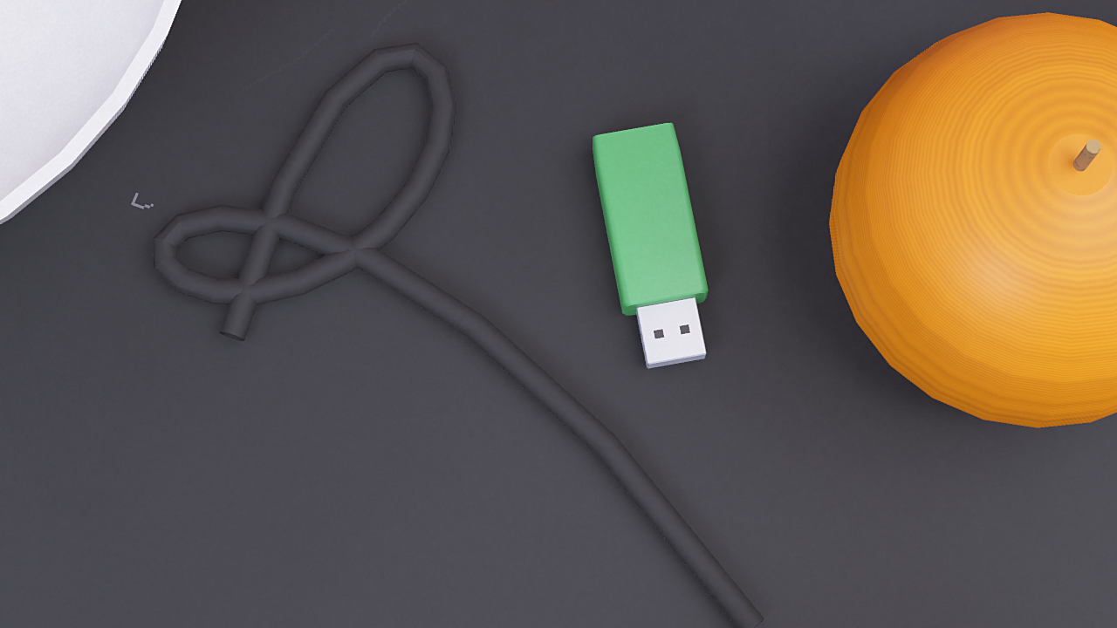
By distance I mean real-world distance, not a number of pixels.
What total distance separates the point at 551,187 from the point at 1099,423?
0.397 feet

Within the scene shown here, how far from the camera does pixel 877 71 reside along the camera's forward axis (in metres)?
0.453

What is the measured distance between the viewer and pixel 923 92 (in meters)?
0.390

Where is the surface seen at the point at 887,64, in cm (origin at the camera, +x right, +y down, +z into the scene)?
(6.9, -5.2, 45.4)

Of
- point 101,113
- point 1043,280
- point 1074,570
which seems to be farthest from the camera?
point 1074,570

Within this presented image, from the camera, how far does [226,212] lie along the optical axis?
1.450ft

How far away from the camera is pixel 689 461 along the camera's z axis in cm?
43.5

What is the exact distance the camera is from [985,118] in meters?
0.379

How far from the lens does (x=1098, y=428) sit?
43.5cm

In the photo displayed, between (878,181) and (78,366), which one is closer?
(878,181)

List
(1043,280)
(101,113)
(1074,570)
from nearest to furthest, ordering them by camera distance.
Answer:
(1043,280), (101,113), (1074,570)

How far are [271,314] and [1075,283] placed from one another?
0.163m

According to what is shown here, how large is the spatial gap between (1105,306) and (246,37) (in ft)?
0.619

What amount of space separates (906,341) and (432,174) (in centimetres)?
10.8

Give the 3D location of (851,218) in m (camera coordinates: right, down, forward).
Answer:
(0.054, -0.018, 0.397)

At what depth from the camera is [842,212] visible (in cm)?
40.1

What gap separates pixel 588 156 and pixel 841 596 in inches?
4.09

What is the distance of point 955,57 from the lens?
391 mm

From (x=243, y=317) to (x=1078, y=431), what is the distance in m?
0.169

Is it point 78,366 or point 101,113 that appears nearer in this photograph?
point 101,113

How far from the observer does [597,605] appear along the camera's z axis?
42.8 centimetres

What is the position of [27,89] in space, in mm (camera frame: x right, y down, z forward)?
(-109, -46, 444)
